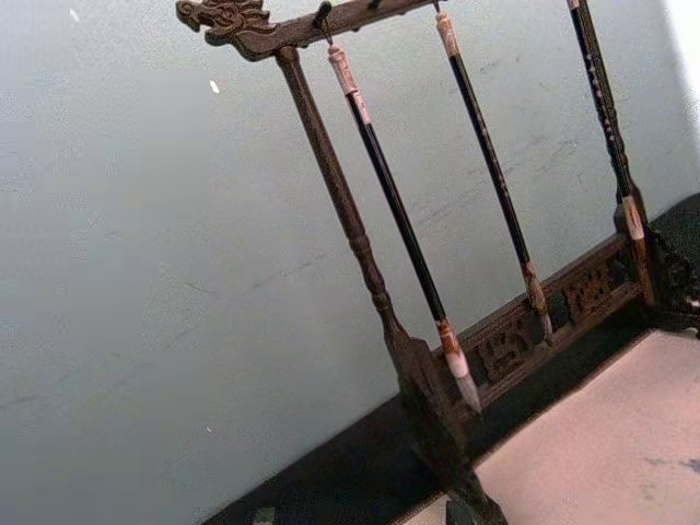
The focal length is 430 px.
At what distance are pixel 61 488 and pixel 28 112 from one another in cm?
31.5

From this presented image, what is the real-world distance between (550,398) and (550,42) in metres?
0.377

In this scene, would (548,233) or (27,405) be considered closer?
(27,405)

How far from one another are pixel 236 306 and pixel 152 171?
0.138 m

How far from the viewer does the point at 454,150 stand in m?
0.449

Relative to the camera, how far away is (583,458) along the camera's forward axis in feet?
0.913

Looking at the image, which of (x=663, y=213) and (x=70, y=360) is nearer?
(x=70, y=360)

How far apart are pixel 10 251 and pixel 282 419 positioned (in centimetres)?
27.6

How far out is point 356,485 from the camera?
1.086ft

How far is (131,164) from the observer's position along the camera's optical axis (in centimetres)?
35.2

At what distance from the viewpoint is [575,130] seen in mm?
498

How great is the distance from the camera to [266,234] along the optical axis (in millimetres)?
398

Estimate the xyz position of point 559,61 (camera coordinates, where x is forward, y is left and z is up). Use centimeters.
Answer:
(47.5, -23.1, 21.6)

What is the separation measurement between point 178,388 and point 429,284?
0.258 meters

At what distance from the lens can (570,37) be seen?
0.475m

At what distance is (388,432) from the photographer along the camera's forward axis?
14.16 inches

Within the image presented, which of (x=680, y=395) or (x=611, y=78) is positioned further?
(x=611, y=78)

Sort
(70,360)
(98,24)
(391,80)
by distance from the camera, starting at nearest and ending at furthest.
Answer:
(98,24) → (70,360) → (391,80)

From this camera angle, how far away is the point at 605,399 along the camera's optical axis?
31.1 centimetres

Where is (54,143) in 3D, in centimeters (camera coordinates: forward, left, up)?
(33.2, 23.2, 8.7)

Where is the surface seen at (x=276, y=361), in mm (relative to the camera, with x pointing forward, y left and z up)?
(419, 73, -102)

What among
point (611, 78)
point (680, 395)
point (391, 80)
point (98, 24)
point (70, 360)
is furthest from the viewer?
point (611, 78)

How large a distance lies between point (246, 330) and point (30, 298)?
17.5 cm
